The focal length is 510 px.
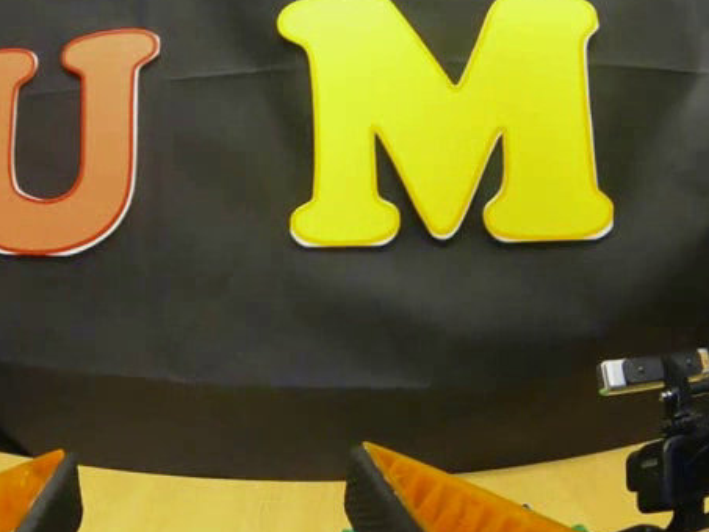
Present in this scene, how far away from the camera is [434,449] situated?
549 millimetres

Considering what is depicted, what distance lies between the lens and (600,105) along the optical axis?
1.591 feet

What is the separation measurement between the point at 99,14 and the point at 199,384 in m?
0.478

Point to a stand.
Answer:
[675,434]

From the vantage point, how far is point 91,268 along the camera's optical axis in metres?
0.471

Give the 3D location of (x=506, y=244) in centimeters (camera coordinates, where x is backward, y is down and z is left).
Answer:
(-50.0, -2.2, -15.7)

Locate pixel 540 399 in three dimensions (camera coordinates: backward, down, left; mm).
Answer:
(-547, 179, -225)

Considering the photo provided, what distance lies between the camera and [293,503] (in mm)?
512

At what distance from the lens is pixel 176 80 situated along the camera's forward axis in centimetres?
44.5

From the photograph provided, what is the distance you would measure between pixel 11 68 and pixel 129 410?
475 mm

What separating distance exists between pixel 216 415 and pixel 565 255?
1.387ft

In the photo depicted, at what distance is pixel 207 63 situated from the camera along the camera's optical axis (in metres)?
0.445

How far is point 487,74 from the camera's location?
459mm

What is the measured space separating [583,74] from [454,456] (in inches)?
19.69

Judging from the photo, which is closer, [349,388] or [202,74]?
[202,74]

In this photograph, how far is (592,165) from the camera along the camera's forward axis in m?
0.485

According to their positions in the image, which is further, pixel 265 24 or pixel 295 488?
pixel 295 488
